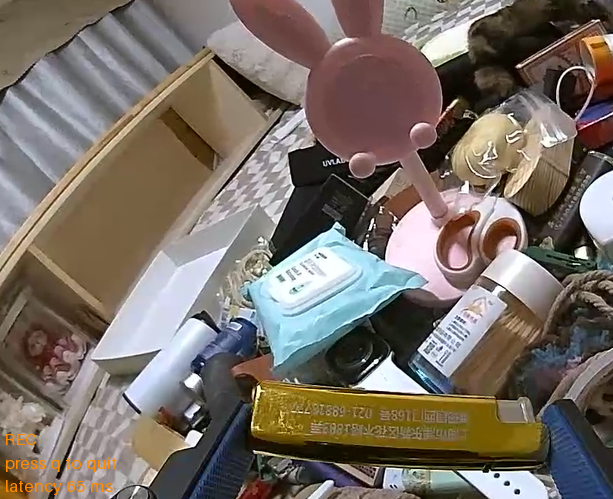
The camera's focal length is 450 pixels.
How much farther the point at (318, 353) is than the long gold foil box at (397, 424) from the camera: 6.6 inches.
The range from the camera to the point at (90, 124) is 46.5 inches.
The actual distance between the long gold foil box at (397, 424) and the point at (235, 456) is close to 1.6 inches.
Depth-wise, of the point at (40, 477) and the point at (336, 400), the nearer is the point at (336, 400).
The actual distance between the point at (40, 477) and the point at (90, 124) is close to 36.8 inches.
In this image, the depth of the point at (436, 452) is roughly 3.8 inches.
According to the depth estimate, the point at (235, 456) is 3.9 inches from the camera.
